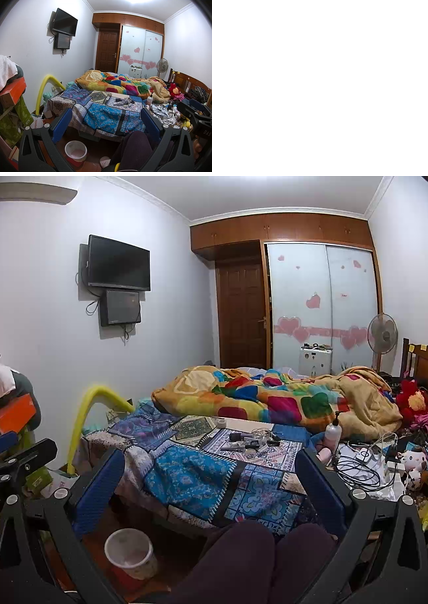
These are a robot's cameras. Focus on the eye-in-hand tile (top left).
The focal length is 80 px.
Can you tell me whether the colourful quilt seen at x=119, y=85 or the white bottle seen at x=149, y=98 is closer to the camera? The white bottle.
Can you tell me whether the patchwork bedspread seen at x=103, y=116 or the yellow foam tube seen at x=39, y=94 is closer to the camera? The patchwork bedspread.
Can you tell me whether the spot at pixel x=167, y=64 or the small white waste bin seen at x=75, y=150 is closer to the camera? The small white waste bin seen at x=75, y=150.
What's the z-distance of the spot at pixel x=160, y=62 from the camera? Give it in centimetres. Depth: 179.4 cm.
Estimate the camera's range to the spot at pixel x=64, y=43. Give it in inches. About 48.2 in.
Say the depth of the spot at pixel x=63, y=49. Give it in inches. It's about 50.4 in away.
